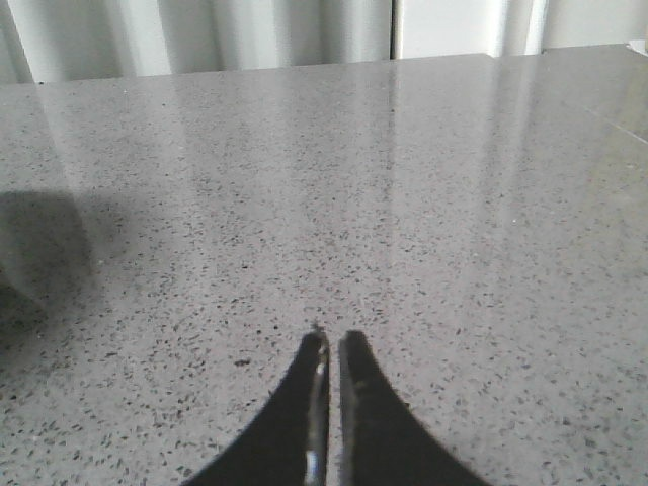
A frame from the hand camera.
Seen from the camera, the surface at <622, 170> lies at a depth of 13.1 inches.
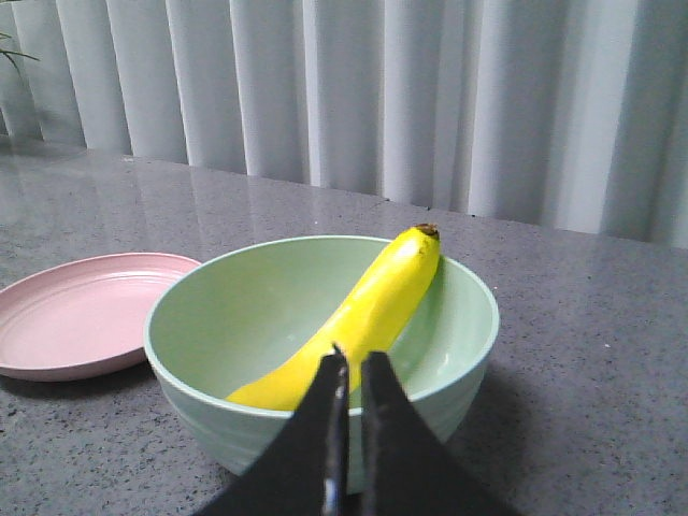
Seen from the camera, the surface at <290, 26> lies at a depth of 30.2 inches.
